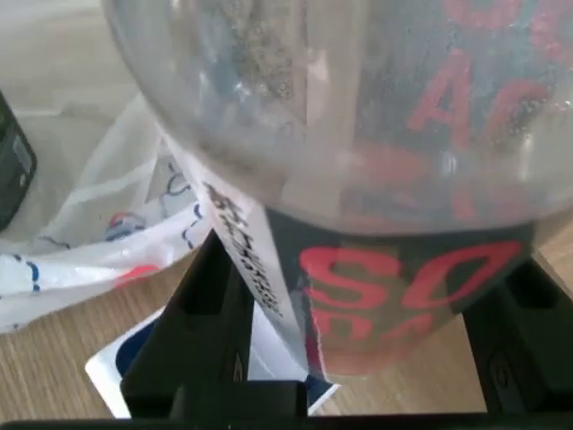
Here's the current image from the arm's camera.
### Camera-to-surface at 86,409 range, in metres?
roughly 0.227 m

### Estimate the distance between the camera and the surface at 53,319. Report lengths in metres.
roughly 0.244 m

### I'd like the distance from the camera to the surface at 26,253. Report lengths in metres.
roughly 0.251 m

### Depth to the surface at 436,352, please. Report lengths in metres.
roughly 0.295 m

